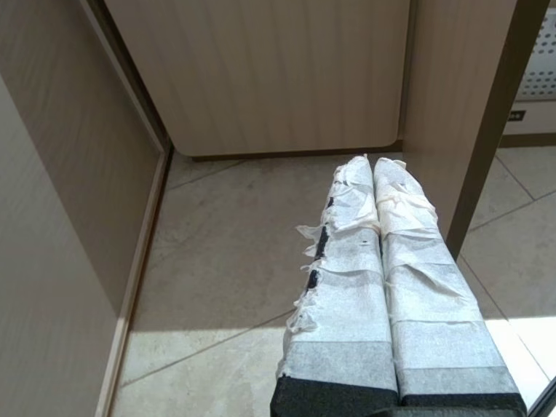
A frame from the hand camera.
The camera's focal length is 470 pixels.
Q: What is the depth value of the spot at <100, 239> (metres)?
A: 0.726m
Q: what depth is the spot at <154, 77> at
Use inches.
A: 30.5in
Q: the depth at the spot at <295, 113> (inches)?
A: 32.5in
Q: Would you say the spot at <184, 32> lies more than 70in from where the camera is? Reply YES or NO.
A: NO
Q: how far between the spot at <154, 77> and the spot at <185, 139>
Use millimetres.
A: 148mm
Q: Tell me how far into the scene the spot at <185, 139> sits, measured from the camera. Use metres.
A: 0.897m
